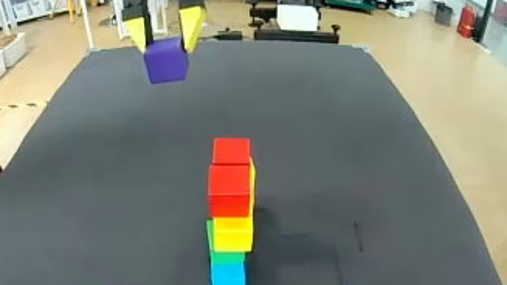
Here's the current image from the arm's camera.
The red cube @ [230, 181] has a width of 3.0 cm.
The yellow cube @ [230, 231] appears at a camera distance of 25.4 cm.
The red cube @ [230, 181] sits 24.2 cm from the camera.
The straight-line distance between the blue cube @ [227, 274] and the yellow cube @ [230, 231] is 5.8 cm.
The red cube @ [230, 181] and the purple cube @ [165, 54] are 11.7 cm apart.
